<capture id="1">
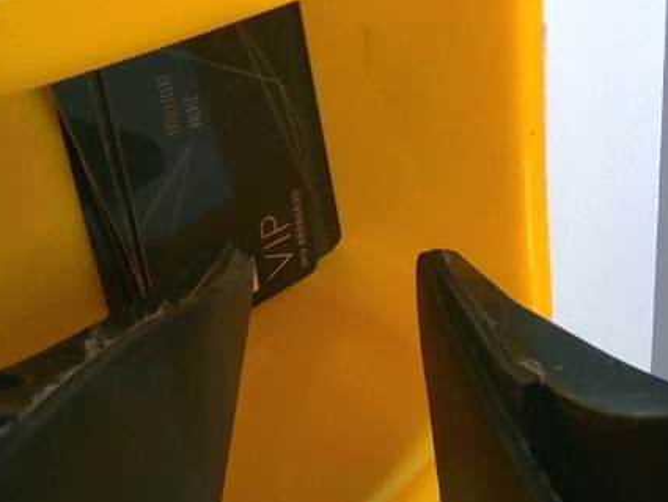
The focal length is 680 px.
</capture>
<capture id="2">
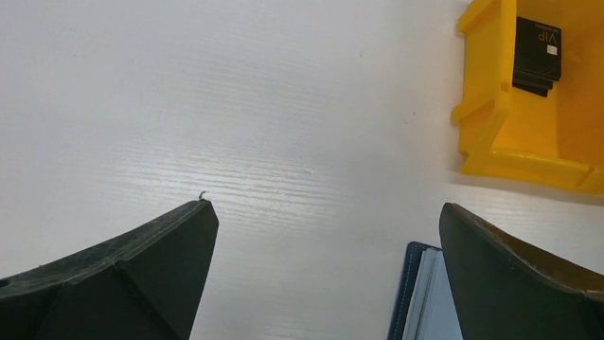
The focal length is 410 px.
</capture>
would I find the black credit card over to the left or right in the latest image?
right

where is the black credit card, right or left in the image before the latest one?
left

